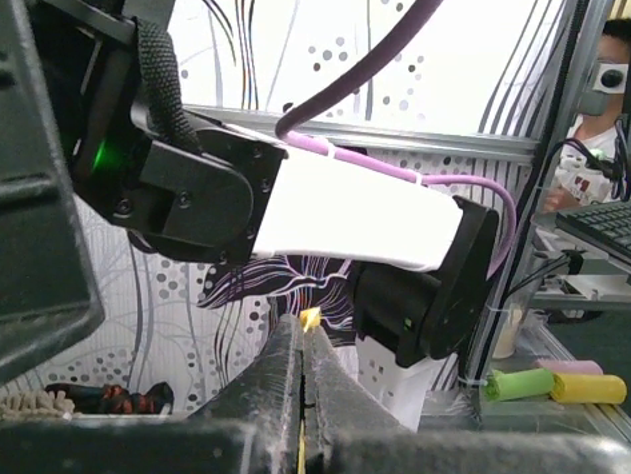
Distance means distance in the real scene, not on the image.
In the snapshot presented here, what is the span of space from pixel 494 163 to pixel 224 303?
45.0cm

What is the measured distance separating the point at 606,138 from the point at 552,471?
0.800m

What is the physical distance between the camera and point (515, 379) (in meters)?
0.913

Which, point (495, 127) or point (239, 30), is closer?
point (239, 30)

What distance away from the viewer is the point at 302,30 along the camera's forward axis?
25.71 inches

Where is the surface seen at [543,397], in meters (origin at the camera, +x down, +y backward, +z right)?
(0.295, -0.938, 0.420)

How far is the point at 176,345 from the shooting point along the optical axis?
2.694ft

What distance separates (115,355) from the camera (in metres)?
0.816

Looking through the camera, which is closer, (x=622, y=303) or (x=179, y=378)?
(x=179, y=378)

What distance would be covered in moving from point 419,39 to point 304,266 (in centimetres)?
34.8

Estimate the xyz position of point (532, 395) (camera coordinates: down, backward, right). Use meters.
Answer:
(0.290, -0.933, 0.398)

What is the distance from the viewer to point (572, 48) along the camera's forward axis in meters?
0.689

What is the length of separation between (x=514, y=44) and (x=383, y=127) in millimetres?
195

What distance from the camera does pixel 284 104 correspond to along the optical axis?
68.7 centimetres

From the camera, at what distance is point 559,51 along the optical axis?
70.2 centimetres

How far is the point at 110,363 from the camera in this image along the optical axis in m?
0.821

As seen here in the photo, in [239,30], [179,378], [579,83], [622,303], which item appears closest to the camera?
[239,30]
